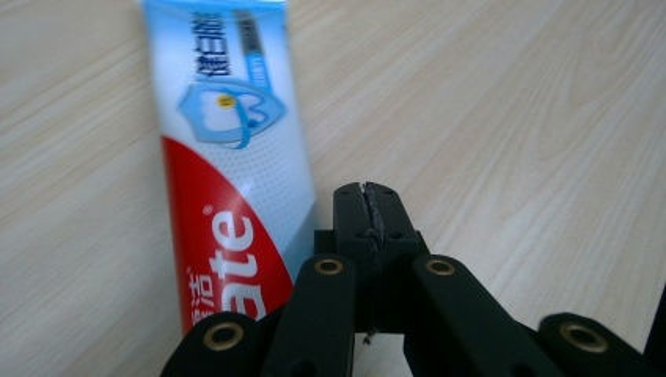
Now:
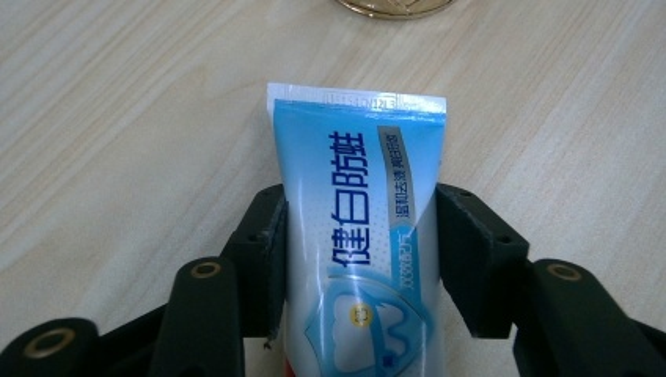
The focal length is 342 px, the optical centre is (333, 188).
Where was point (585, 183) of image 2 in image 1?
[424, 101]
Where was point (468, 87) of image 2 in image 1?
[348, 26]
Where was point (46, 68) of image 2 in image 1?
out of view
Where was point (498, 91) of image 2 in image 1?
[369, 33]
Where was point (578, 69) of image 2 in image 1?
[429, 32]
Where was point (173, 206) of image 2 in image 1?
[81, 57]
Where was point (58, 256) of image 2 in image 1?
out of view
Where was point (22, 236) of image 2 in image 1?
out of view
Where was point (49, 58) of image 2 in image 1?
out of view
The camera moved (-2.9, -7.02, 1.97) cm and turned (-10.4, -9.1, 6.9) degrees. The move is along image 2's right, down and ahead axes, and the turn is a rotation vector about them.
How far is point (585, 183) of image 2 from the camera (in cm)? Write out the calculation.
In image 1: (424, 101)
Lens distortion: small
Corrected for the turn = (424, 101) rotated by (10.4, 9.1, -6.9) degrees = (477, 8)
Shift in y = 8 - 183 = -175 px
Pixels from centre = 8 - 188 = -180 px
Depth = (focal length · move down - pixels from centre · move ahead) / shift = (342 · (-7.02) - (-180) · 1.97) / (-175) = (-2400.84 - (-354.6)) / (-175) = -2046.24 / (-175) = 11.7 cm
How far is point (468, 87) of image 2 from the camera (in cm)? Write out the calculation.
In image 1: (348, 26)
Lens distortion: small
Corrected for the turn = (348, 26) rotated by (10.4, 9.1, -6.9) degrees = (382, -66)
Shift in y = -66 - 87 = -153 px
Pixels from centre = -66 - 188 = -254 px
Depth = (focal length · move down - pixels from centre · move ahead) / shift = (342 · (-7.02) - (-254) · 1.97) / (-153) = (-2400.84 - (-500.38)) / (-153) = -1900.46 / (-153) = 12.4 cm
